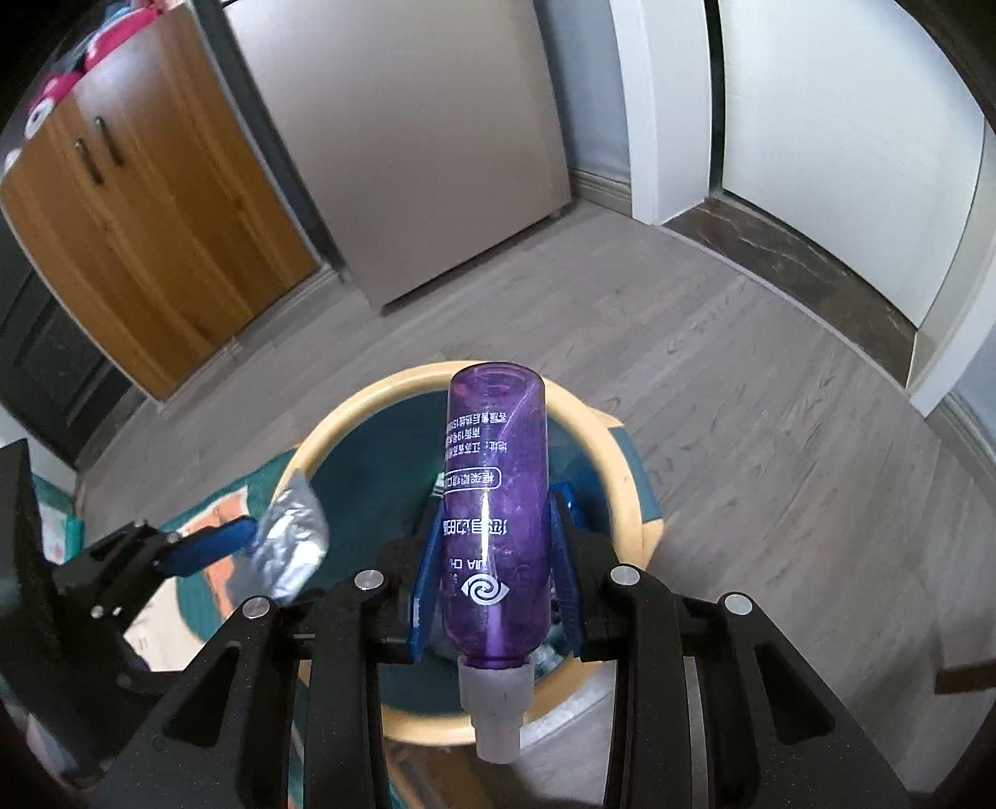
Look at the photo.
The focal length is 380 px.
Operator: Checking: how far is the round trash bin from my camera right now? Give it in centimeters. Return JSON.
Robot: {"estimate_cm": 31.8}
